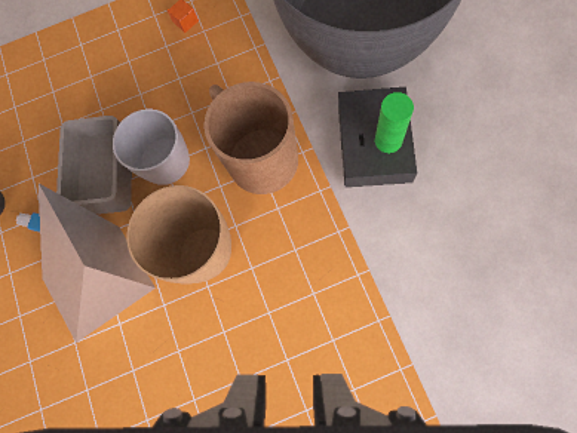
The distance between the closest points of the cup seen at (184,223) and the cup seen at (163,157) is 42 millimeters.
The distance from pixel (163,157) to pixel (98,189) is 73 millimeters.
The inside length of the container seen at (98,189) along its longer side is 82 millimeters.
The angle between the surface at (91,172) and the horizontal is 0°.
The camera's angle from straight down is 16°.
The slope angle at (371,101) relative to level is 0°.
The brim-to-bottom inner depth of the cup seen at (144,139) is 53 millimeters.
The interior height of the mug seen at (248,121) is 86 millimeters.
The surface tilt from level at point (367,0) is 0°.
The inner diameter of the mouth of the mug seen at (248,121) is 68 millimeters.
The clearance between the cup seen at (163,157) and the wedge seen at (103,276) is 50 millimeters.
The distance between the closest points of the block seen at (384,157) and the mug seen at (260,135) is 44 millimeters.
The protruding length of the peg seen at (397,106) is 68 millimeters.
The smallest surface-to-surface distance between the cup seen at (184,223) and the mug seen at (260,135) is 34 millimeters.
